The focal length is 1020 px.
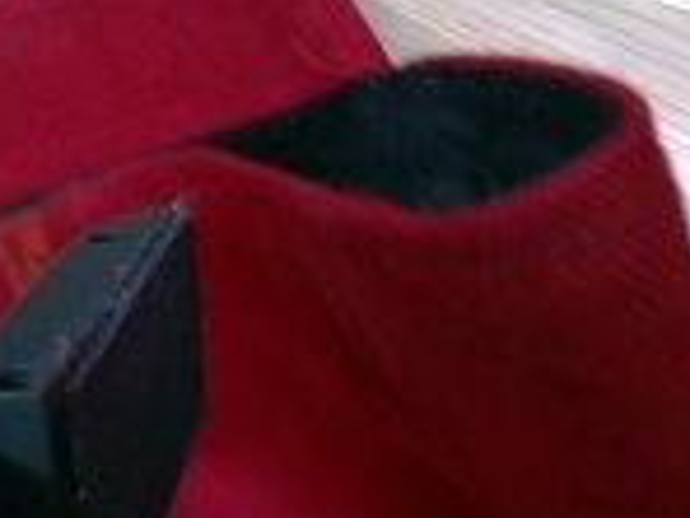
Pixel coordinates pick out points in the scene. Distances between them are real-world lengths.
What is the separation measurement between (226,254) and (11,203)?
0.062 meters

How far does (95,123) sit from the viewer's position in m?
0.194

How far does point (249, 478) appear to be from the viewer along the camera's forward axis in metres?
0.135

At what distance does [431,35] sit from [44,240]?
81mm

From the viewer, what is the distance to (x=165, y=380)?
89mm

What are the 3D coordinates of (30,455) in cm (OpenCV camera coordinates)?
(-2.0, 1.3, 6.7)

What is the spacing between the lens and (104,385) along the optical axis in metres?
0.075

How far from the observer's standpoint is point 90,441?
7.2 centimetres

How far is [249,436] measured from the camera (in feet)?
0.446

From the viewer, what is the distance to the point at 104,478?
0.075 meters

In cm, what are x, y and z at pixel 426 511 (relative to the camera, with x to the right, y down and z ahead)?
(1.0, 3.0, 12.0)

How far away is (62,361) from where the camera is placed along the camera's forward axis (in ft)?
0.231

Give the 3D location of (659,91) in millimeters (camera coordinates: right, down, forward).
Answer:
(54, -29, 171)

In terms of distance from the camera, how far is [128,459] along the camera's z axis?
0.262ft
